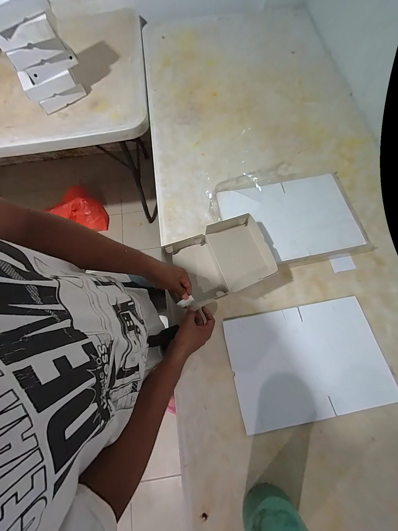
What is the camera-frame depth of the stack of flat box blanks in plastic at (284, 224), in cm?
59.7
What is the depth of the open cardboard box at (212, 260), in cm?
54.8
